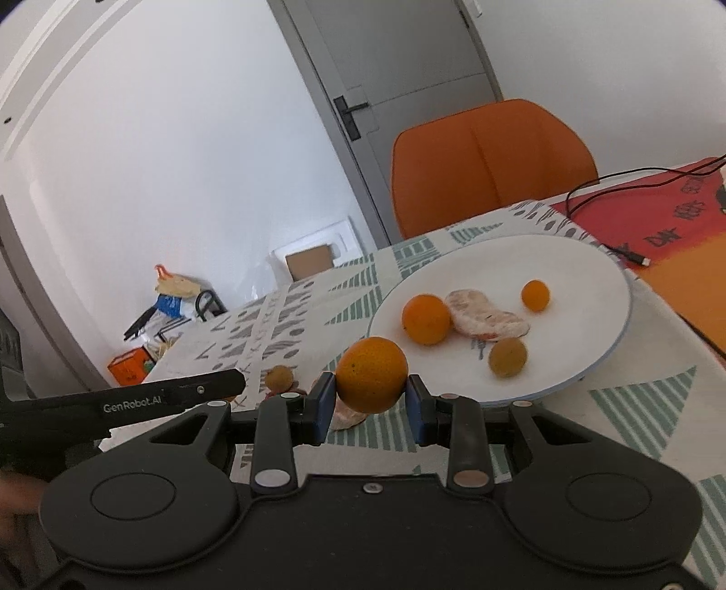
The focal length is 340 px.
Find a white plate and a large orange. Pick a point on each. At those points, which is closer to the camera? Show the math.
White plate: at (583, 322), depth ≈ 20.9 cm
Large orange: at (371, 371), depth ≈ 13.3 cm
Compare the depths: 13.3 < 20.9
Closer: large orange
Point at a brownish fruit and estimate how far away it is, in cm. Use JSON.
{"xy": [507, 357], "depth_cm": 20.8}
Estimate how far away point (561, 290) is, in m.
0.252
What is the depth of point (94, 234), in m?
1.688
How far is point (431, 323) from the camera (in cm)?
26.0
